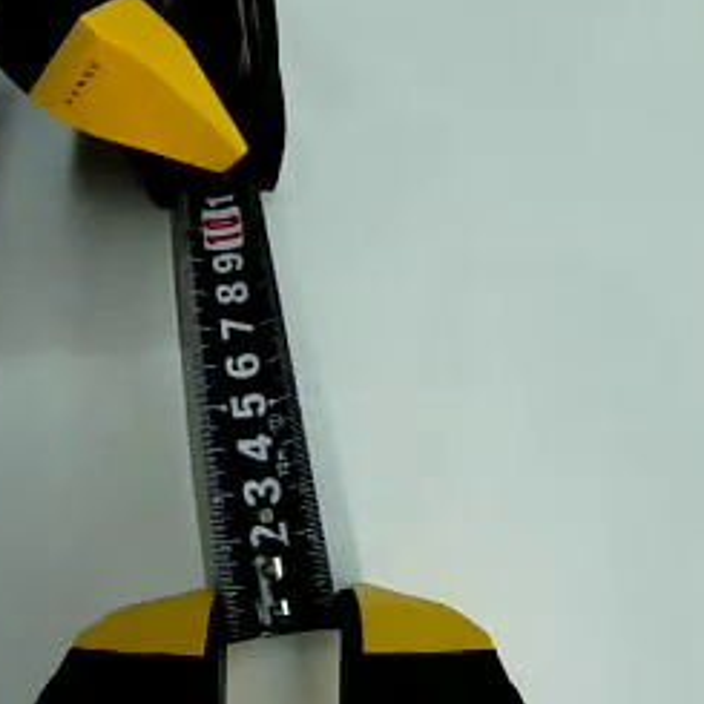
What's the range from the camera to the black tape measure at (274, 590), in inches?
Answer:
4.1 in
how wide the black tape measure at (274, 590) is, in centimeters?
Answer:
2.3 cm
